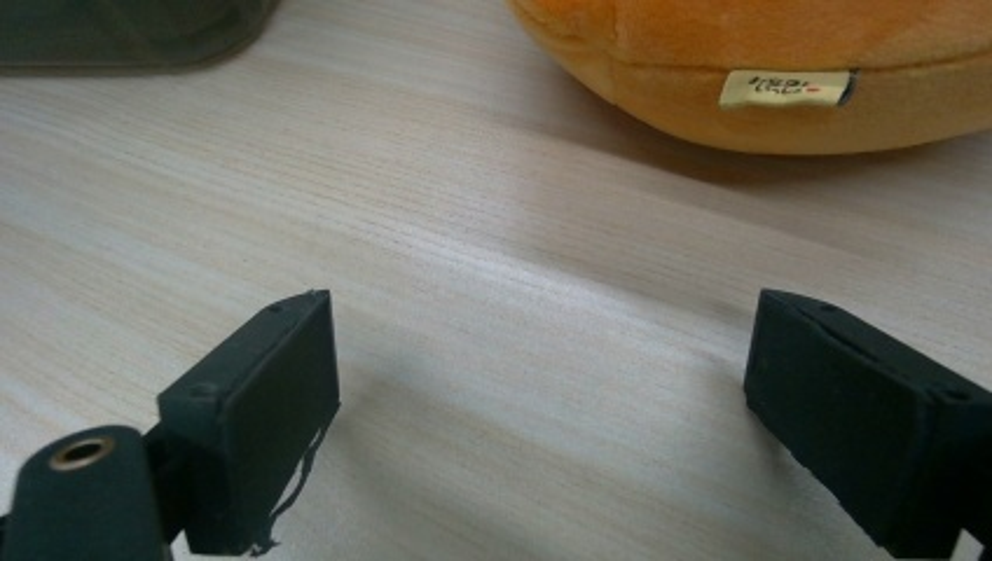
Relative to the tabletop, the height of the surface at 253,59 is 0.0in.
